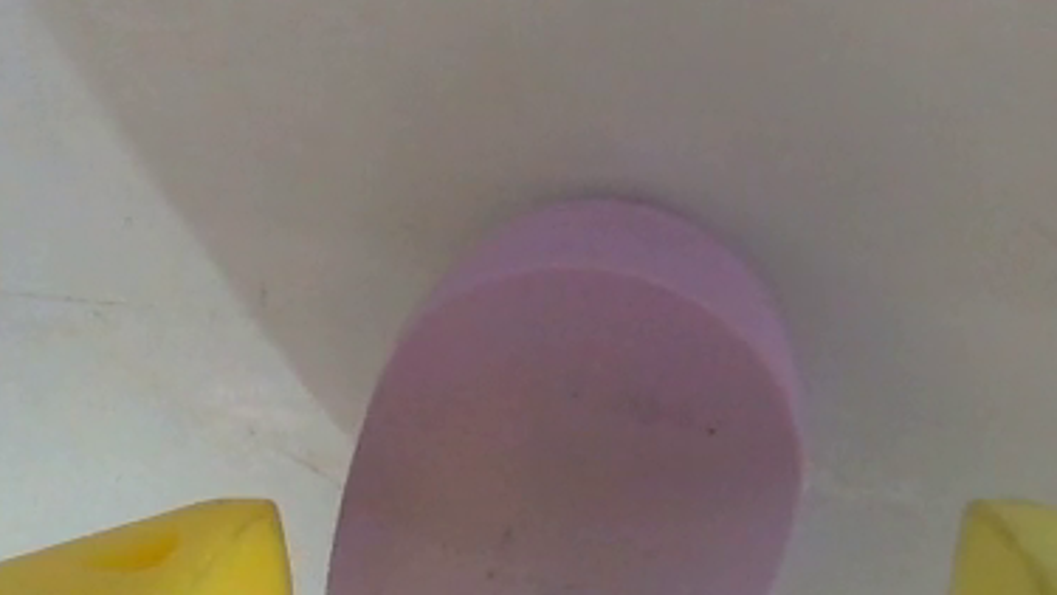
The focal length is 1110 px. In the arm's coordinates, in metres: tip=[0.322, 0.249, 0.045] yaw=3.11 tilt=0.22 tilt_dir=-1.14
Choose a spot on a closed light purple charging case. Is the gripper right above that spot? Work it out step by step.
Closed light purple charging case: pixel (570, 528)
Where the gripper would land: (623, 548)
Gap right in the picture: about -0.004 m
Gap up in the picture: about 0.002 m
Picture right, in the arm's axes = (cos(yaw), sin(yaw)) = (cos(3.11), sin(3.11)) = (-1.000, 0.032)
Picture up, in the arm's axes = (-sin(yaw), cos(yaw)) = (-0.032, -1.000)
Move = gap right * picture right + gap up * picture up = -0.004 * (-1.000, 0.032) + 0.002 * (-0.032, -1.000) = (0.004, -0.002) m
Target = tip + move = (0.322, 0.249) + (0.004, -0.002) = (0.326, 0.247) m
Distance to move = sqrt(0.004^2 + (-0.002)^2) = 0.004 m
Lined up (within 0.02 m)? 0.004 < 0.02, so yes
